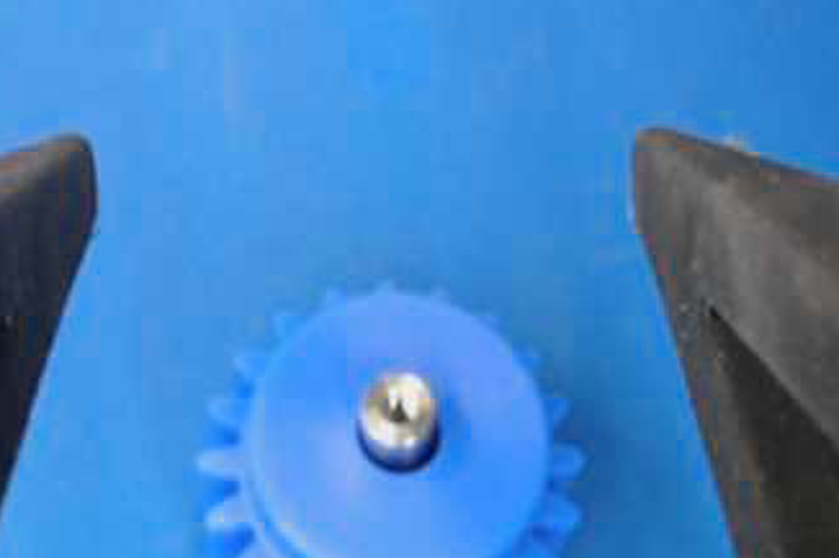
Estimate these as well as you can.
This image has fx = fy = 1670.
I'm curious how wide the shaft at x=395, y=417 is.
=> 0.012 meters
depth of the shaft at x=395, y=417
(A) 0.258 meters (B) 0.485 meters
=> A
